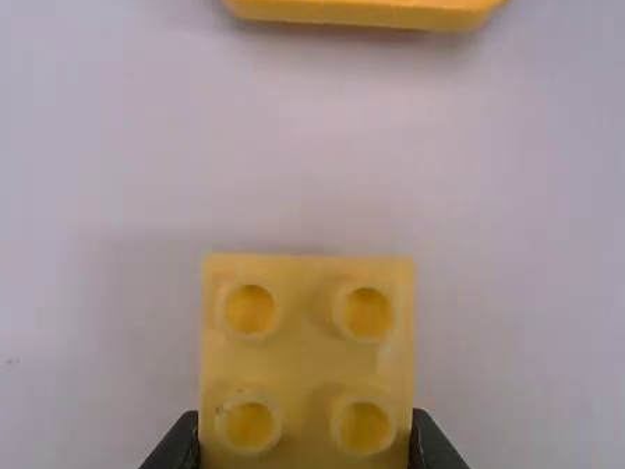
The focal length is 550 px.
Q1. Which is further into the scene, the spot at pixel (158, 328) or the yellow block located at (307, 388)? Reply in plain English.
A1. Of the spot at pixel (158, 328) and the yellow block located at (307, 388), the one sitting further away is the spot at pixel (158, 328).

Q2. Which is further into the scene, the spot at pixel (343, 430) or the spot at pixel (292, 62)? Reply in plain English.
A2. Of the spot at pixel (343, 430) and the spot at pixel (292, 62), the one sitting further away is the spot at pixel (292, 62).

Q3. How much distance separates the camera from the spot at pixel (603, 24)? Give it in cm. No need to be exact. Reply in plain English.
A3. The depth of the spot at pixel (603, 24) is 11 centimeters.

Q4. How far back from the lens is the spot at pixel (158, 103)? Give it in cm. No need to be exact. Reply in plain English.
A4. The depth at the spot at pixel (158, 103) is 11 centimeters.

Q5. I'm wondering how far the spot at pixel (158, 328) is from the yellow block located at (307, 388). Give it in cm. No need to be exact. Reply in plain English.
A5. Taking depth into account, the yellow block located at (307, 388) and the spot at pixel (158, 328) are 4 centimeters apart.

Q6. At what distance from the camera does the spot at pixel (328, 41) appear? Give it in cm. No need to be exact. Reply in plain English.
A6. By my estimate, the spot at pixel (328, 41) is 11 centimeters from the camera.

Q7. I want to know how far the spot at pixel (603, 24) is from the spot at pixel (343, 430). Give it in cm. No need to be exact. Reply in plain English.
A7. The spot at pixel (603, 24) and the spot at pixel (343, 430) are 9 centimeters apart.

